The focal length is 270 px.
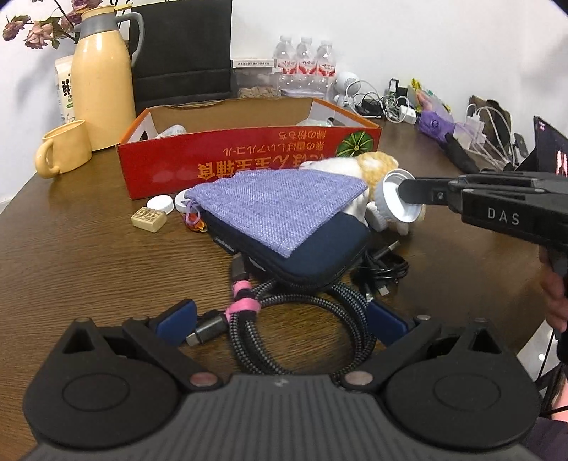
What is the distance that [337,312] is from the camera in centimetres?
17.1

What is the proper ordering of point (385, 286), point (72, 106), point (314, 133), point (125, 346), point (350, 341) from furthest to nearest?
point (72, 106), point (314, 133), point (385, 286), point (350, 341), point (125, 346)

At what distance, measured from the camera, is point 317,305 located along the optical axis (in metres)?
0.177

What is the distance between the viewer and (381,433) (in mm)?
40

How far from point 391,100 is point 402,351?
89.3 cm

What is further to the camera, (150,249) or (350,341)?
(150,249)

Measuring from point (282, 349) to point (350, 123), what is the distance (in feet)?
1.147

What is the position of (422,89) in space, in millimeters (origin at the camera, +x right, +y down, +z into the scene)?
(520, -549, 775)

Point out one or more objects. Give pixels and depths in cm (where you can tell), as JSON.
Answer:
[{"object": "purple cloth pouch", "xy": [273, 207], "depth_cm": 18.7}, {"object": "coiled braided cable", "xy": [302, 312]}, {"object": "yellow thermos", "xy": [100, 82], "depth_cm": 34.6}, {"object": "beige tile block", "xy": [148, 218], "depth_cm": 22.9}, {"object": "red cardboard box", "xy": [249, 160], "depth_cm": 28.9}, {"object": "navy zip case", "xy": [318, 248], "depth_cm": 15.8}]

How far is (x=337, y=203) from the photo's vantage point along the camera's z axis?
178 millimetres

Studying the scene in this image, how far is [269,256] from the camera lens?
0.541ft

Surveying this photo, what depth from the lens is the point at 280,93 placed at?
2.093ft

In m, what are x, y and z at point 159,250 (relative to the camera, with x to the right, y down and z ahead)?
(-0.107, 0.012, 0.213)

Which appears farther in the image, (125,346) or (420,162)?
(420,162)

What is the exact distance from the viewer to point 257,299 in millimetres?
164

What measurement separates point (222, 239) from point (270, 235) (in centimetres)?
6.6

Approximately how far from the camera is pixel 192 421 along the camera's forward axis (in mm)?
43

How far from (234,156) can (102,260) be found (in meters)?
0.175
